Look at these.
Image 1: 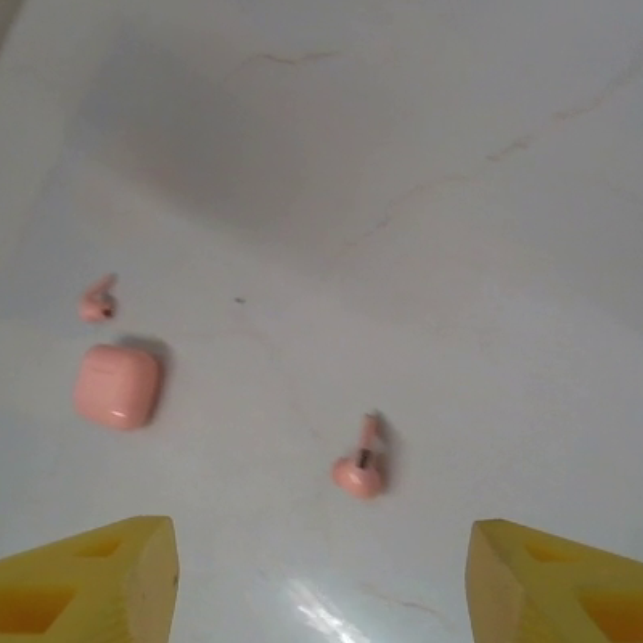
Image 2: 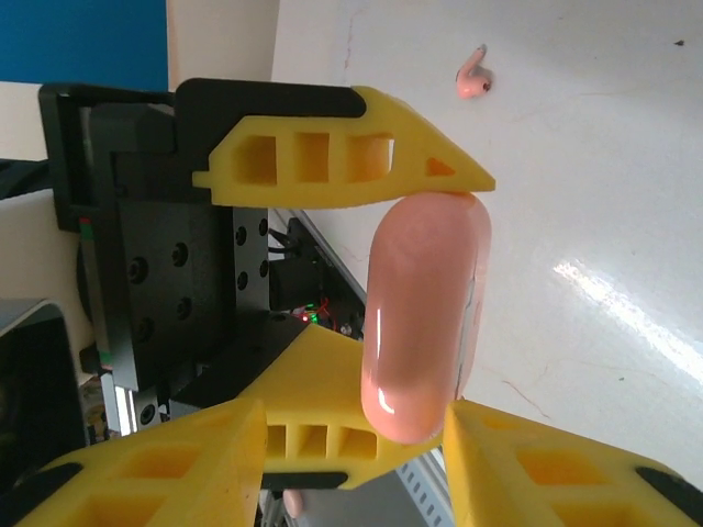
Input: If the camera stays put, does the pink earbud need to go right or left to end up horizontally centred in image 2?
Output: Left
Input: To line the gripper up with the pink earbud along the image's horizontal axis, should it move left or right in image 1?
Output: Left
